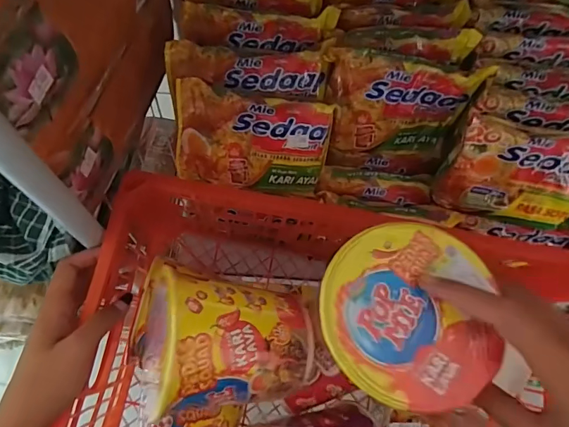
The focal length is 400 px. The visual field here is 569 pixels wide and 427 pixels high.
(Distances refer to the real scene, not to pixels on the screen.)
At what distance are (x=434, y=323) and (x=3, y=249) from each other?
0.340m

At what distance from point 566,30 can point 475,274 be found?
32.0cm

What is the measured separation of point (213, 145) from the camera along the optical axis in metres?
0.373

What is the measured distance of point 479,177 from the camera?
39.0 cm

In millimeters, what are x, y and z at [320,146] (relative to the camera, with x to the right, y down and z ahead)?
(33, -64, 384)

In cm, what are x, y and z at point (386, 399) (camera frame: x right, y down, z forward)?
(5.4, 10.0, 22.1)

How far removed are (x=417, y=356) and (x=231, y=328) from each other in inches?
4.55

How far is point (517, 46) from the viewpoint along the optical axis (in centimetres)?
40.8

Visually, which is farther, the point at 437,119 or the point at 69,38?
the point at 437,119

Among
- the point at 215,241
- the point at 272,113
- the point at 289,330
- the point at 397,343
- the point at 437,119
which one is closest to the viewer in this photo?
the point at 397,343

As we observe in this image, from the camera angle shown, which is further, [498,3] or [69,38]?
[498,3]

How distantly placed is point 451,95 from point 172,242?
320mm

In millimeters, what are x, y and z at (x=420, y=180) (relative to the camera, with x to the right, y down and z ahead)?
(144, -36, 443)

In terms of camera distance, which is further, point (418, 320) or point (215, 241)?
point (215, 241)

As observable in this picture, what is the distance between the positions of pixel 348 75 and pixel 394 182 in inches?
4.76

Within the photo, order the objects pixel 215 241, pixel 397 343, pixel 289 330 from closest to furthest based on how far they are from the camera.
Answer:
pixel 397 343 < pixel 289 330 < pixel 215 241

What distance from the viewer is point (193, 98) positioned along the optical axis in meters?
0.352

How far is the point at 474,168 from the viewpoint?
15.02 inches

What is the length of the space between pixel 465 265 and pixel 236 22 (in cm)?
29.2

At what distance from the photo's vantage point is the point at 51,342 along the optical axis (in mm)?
266

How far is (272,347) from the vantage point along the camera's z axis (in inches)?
11.08

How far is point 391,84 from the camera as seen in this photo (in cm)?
38.9

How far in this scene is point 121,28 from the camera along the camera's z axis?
12.41 inches
